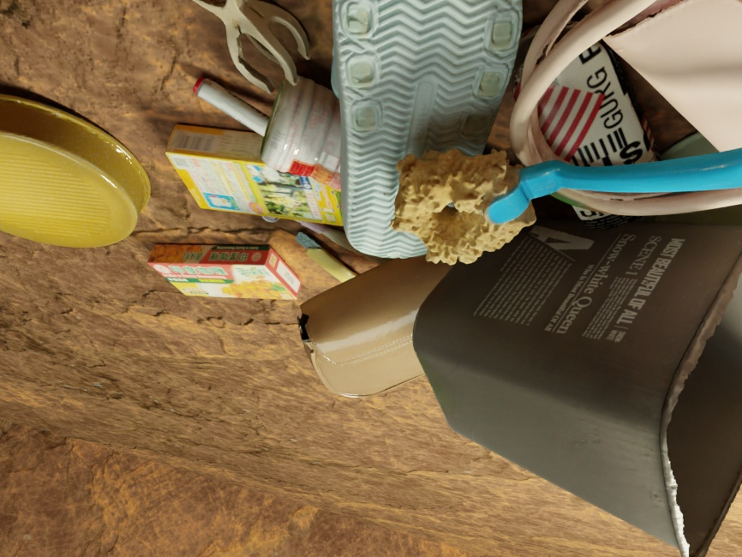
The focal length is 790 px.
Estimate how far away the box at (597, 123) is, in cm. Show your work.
Edge pixels: (567, 66), (630, 219)
Actual size ≈ 10.7 cm
Size in the image = √((630 - 567)² + (219 - 66)²) = 165 px
Distance from the camera = focal length × actual size / size in the image = 790 × 10.7 / 165 = 51.2 cm
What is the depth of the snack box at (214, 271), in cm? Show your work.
Edge pixels: (151, 267), (295, 273)
Actual size ≈ 16.1 cm
Size in the image = √((295 - 151)² + (273 - 267)²) = 144 px
Distance from the camera = focal length × actual size / size in the image = 790 × 16.1 / 144 = 88.3 cm
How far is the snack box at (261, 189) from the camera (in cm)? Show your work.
Edge pixels: (175, 170), (339, 191)
Actual size ≈ 14.0 cm
Size in the image = √((339 - 175)² + (191 - 170)²) = 165 px
Distance from the camera = focal length × actual size / size in the image = 790 × 14.0 / 165 = 67.0 cm
